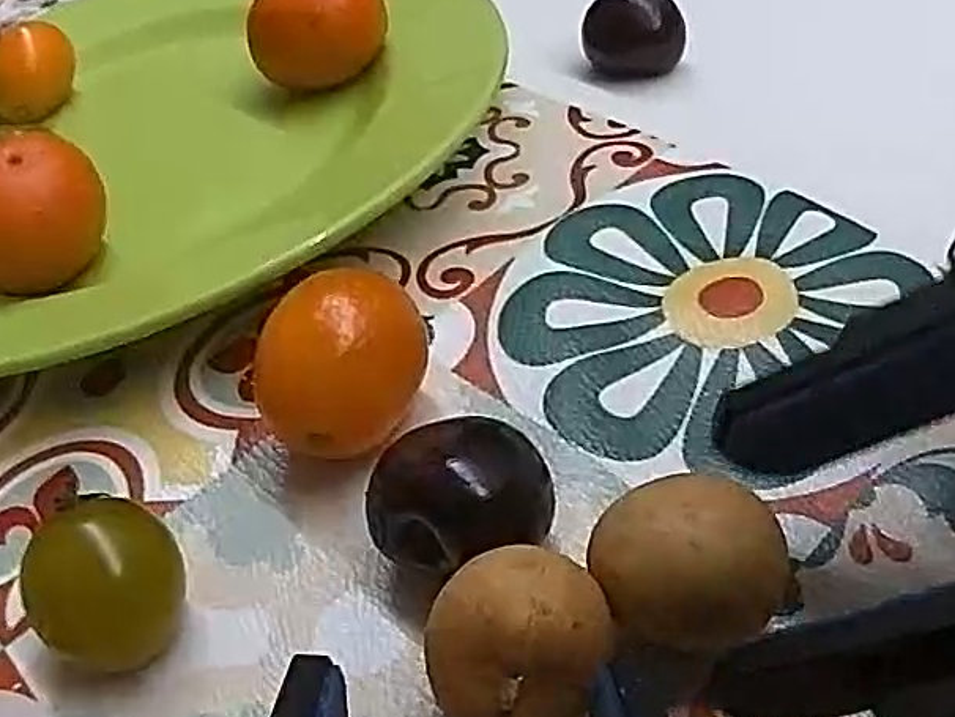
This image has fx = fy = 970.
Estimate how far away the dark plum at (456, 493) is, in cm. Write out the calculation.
Actual span ≈ 2.9 cm
Opposite edges: (368, 528), (544, 460)
Apparent span = √((544 - 368)² + (528 - 460)²) = 189 px
Depth = focal length · actual span / apparent span = 970 · 2.9 / 189 = 14.9 cm
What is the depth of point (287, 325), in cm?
16.5
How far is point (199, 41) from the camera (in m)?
0.305
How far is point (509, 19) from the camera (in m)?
0.298
